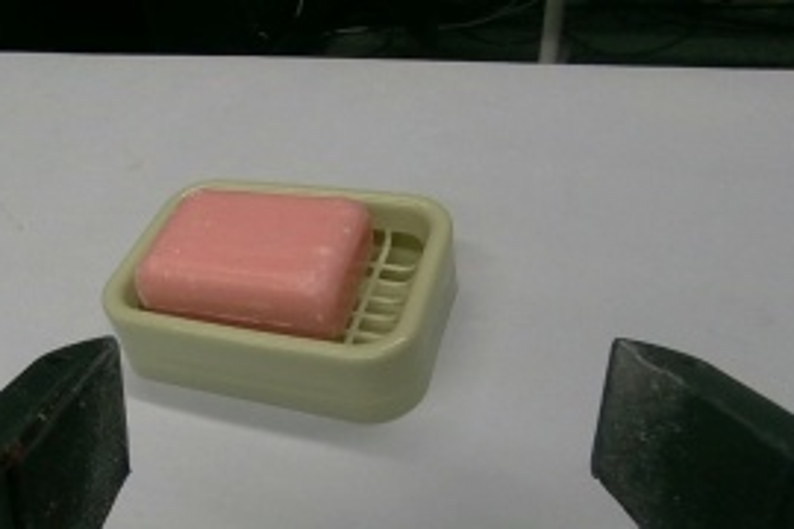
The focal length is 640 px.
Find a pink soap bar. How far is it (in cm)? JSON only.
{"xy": [260, 257], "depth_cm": 21.9}
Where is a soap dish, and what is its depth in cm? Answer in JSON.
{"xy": [354, 377], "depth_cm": 20.5}
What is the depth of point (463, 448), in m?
0.209
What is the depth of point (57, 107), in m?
0.419
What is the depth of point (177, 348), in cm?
22.8
